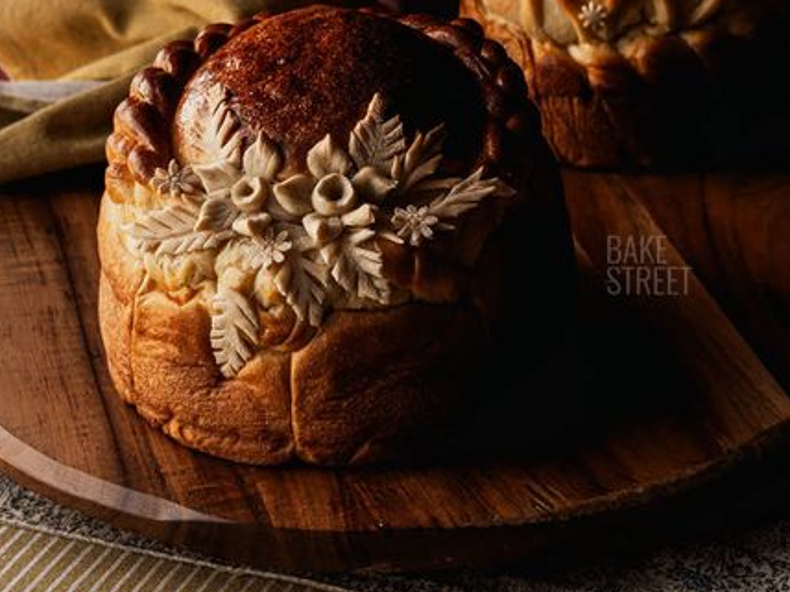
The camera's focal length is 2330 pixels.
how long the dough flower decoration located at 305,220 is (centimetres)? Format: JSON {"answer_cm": 15.2}
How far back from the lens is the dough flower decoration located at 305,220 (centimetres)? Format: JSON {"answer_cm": 95.5}
